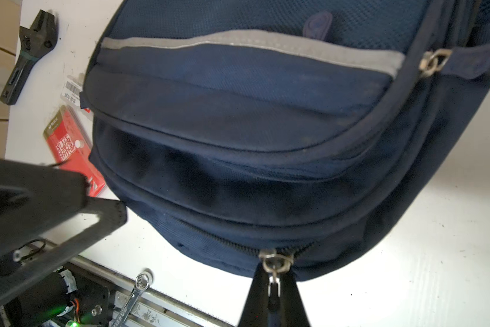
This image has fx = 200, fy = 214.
If rows were numbered upward starting from the bottom edge, which of the flat red packet at x=68, y=142 or the silver combination spanner at x=132, y=296 would be in a higher-numbered row?
Answer:
the flat red packet
Splitting the image down the middle, would the left piece hold less or more of the silver combination spanner at x=132, y=296 than the right piece?
Answer:
more
